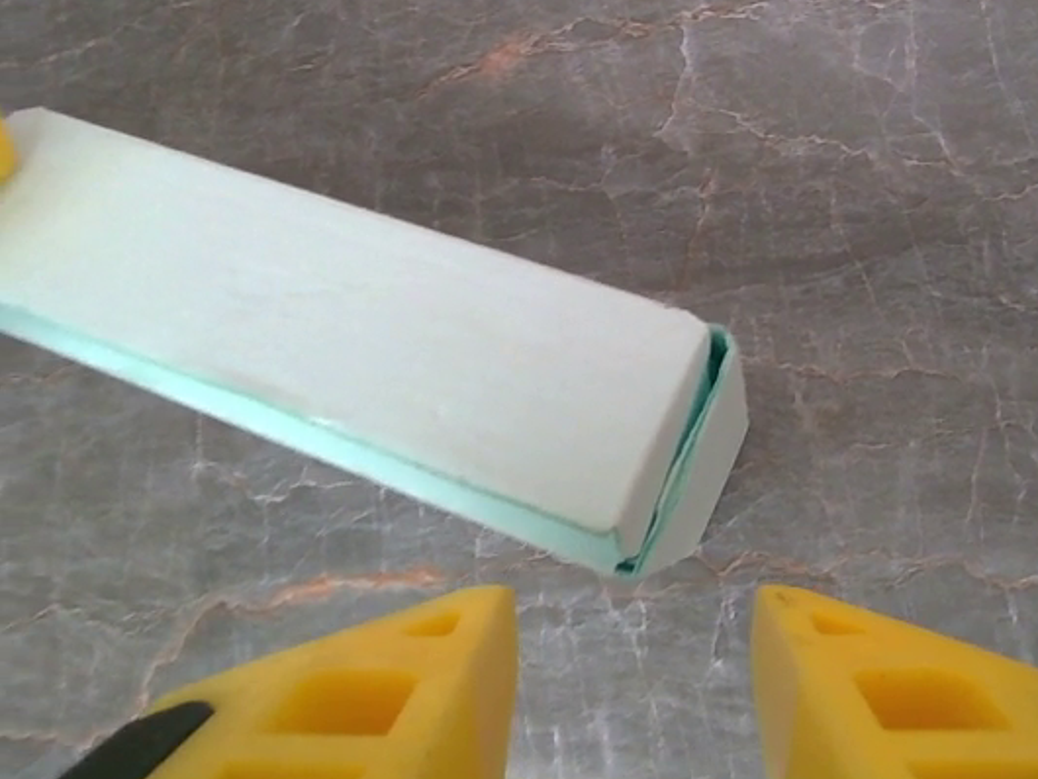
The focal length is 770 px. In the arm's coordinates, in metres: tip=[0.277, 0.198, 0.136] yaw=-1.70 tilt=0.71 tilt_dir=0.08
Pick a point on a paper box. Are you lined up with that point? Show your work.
Paper box: pixel (373, 341)
Spot straight below the gripper: (714, 564)
Error right in the image ~ -0.047 m
Error up in the image ~ 0.040 m
Image right, in the arm's axes = (cos(yaw), sin(yaw)) = (cos(-1.70), sin(-1.70)) = (-0.129, -0.992)
Image up, in the arm's axes = (-sin(yaw), cos(yaw)) = (0.992, -0.129)
Move = error right * image right + error up * image up = -0.047 * (-0.129, -0.992) + 0.040 * (0.992, -0.129) = (0.046, 0.041) m
Target = tip + move = (0.277, 0.198) + (0.046, 0.041) = (0.323, 0.239) m
Length of the move = sqrt(0.046**2 + 0.041**2) = 0.062 m
Lined up (within 0.02 m)? 0.062 >= 0.02, so no
